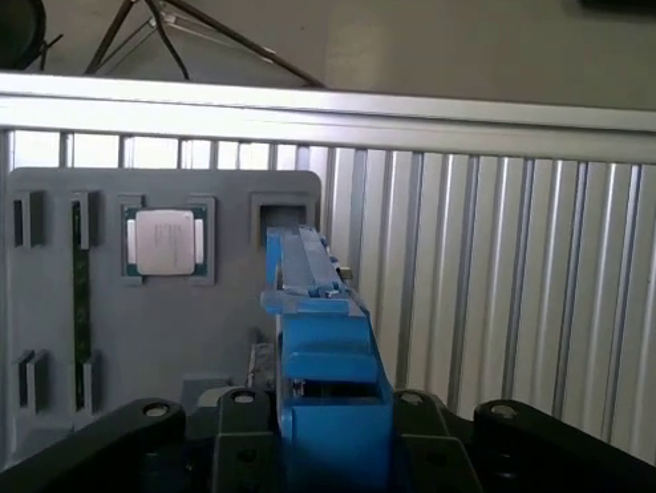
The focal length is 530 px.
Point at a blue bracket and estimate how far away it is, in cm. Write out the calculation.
Location: (335, 391)
Edges: (278, 367), (377, 353)
Span in the image = sqrt((377 - 278)^2 + (367 - 353)^2) = 100 px
Actual span: about 2.2 cm
Depth = focal length * actual span / span in the image = 530 * 2.2 / 100 = 11.7 cm
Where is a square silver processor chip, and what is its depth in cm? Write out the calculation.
Location: (164, 238)
Edges: (128, 243), (202, 243)
Span in the image = 202 - 128 = 74 px
Actual span: about 4.8 cm
Depth = focal length * actual span / span in the image = 530 * 4.8 / 74 = 34.4 cm
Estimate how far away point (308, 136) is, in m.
0.365
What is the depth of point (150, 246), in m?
0.340
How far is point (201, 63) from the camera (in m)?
1.134
